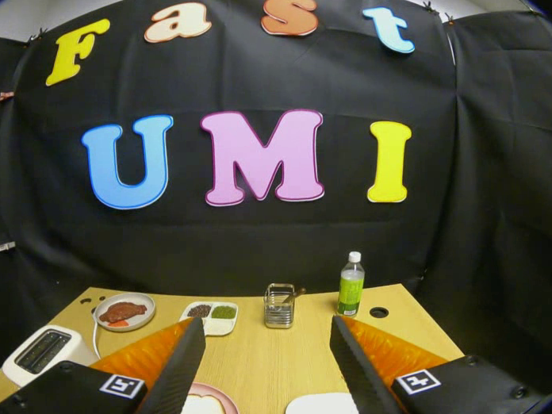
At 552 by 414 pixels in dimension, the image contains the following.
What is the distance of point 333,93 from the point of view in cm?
75.2

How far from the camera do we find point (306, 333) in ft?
1.95

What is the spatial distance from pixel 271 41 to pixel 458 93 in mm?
787

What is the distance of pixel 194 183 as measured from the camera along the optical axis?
2.502 ft

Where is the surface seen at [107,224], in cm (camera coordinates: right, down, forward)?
(-58.0, 6.3, 76.2)

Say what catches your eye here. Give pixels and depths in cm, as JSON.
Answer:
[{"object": "plate", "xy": [229, 409], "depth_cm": 31.9}, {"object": "table", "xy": [262, 368], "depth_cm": 46.1}]

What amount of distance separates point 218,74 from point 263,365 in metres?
0.92

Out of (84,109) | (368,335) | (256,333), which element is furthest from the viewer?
(84,109)

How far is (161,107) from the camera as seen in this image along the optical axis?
701mm

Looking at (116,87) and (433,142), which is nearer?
(116,87)

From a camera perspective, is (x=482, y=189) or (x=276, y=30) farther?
(x=482, y=189)

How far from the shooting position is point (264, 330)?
0.62 metres

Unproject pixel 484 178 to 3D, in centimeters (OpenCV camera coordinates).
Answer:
(78.7, -13.9, 74.6)

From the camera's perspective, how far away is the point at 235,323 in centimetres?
65.2

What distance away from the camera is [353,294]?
24.02 inches

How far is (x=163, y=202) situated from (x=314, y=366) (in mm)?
677

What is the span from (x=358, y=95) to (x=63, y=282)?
1.43 meters

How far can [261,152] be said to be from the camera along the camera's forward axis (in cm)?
76.2
